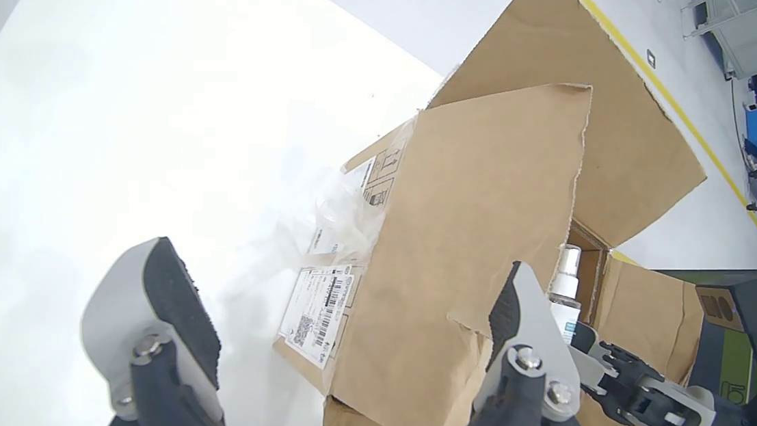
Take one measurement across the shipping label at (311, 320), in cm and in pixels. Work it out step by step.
Physical span ≈ 8.1 cm
Edge pixels: (300, 352), (331, 267)
Span in pixels = √((331 - 300)² + (352 - 267)²) = 90 px
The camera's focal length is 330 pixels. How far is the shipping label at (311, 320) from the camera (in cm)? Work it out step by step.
Distance from the camera = focal length · physical span / span in pixels = 330 · 8.1 / 90 = 29.7 cm
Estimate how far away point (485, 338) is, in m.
0.181
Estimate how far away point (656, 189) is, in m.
0.317
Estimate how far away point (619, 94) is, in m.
0.248
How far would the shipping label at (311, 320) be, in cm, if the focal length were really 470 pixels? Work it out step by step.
Distance from the camera = focal length · physical span / span in pixels = 470 · 8.1 / 90 = 42.3 cm
